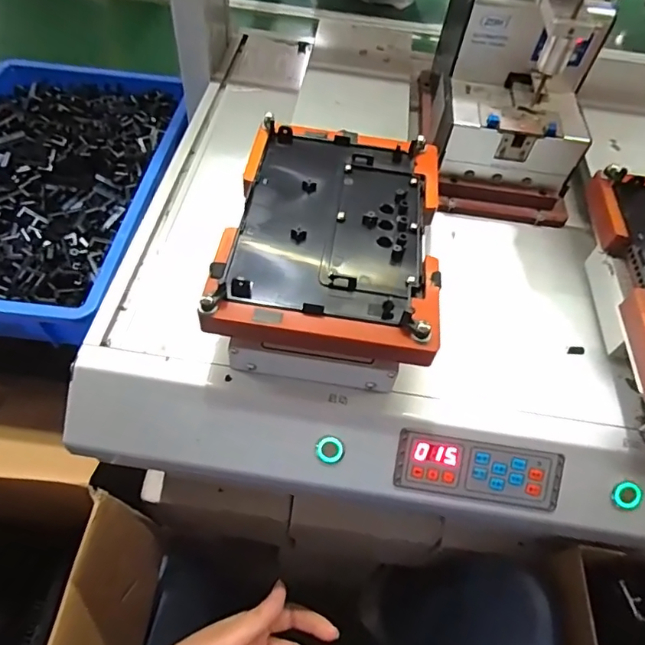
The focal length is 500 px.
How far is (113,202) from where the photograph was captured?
24.04 inches

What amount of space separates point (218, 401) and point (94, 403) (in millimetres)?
97

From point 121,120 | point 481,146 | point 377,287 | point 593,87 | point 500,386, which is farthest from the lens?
point 121,120

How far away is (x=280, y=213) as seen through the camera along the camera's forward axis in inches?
14.81

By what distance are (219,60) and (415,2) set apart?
742 mm

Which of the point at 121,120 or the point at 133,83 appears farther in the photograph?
the point at 133,83

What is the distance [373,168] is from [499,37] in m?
0.172

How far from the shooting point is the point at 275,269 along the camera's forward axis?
347mm

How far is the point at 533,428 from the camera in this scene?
1.213 feet

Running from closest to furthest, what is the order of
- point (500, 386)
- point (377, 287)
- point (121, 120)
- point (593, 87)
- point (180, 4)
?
point (377, 287) → point (500, 386) → point (180, 4) → point (593, 87) → point (121, 120)

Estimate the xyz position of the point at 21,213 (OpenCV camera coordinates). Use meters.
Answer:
(-0.377, -0.137, 0.607)

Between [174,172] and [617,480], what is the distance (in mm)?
465

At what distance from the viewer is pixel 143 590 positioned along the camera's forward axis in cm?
59.0

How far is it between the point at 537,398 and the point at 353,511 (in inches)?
13.46

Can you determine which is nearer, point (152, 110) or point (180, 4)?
point (180, 4)

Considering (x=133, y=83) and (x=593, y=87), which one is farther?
(x=133, y=83)

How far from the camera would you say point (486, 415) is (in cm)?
37.3

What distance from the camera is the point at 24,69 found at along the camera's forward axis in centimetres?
76.7

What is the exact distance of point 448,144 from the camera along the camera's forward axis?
17.95 inches

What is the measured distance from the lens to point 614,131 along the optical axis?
1.746ft

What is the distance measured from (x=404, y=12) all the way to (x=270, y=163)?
96.2 cm

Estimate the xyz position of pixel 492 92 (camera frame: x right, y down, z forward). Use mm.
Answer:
(162, -220, 471)

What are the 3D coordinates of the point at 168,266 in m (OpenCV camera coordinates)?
(-0.135, -0.050, 0.430)
